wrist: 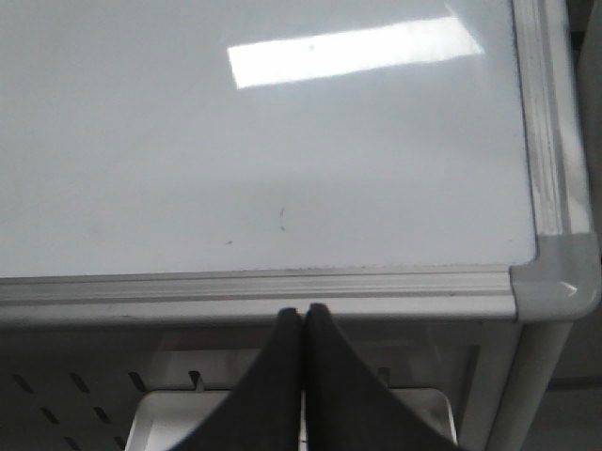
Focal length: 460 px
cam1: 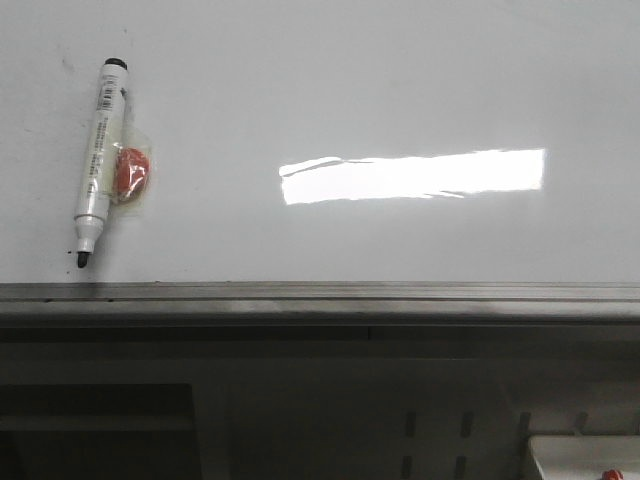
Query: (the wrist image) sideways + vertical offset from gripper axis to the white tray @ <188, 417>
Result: 78mm to the left; 169mm down.
